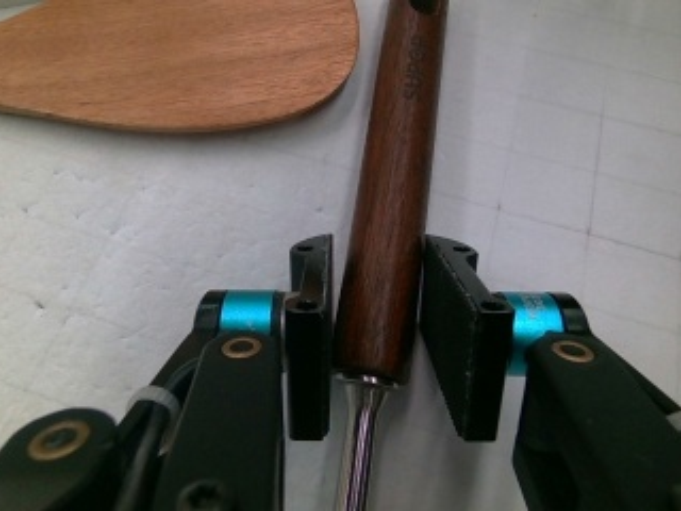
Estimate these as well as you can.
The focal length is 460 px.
Operator: For my depth test, please say which of the surface at (262,352) and the surface at (381,56) is the farther object.
Robot: surface at (381,56)
Operator: Compared with the metal shaft near (360,448), is the surface at (577,241) closer to the camera? True or false?
Robot: false
Operator: Please determine how far apart the surface at (71,192) and the metal shaft near (360,448) are. In mm, please. Just the number.
Robot: 102
Operator: depth from camera for the surface at (50,273)
In mm, please. Just the number.
Robot: 116
Operator: Please compute the straight-line distance between the surface at (303,424) and the surface at (15,294). In mm, please. Just the number.
Robot: 85
Operator: What's farther from the viewpoint: the surface at (303,424) or the surface at (71,192)?
Robot: surface at (71,192)
